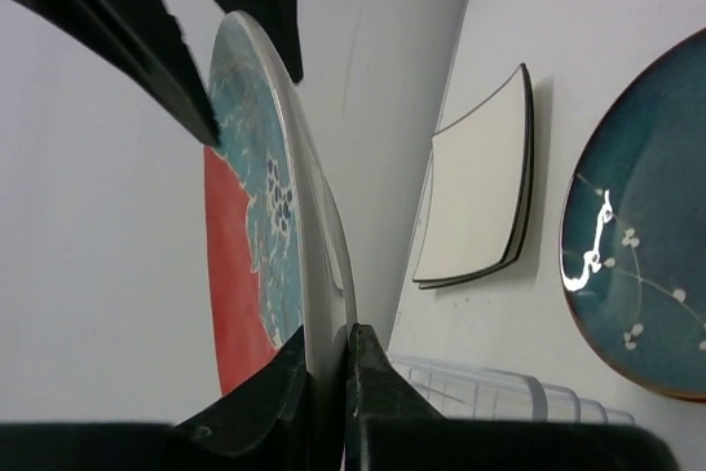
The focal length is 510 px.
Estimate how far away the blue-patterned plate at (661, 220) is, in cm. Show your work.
Real span ≈ 20.7 cm
Opposite edges: (660, 58), (660, 391)
Apparent span = 391 − 58 = 333 px
Depth = focal length × real span ÷ apparent span = 510 × 20.7 ÷ 333 = 31.7 cm
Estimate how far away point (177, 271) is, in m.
0.771
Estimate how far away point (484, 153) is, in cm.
56.8
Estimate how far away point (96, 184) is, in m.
0.724
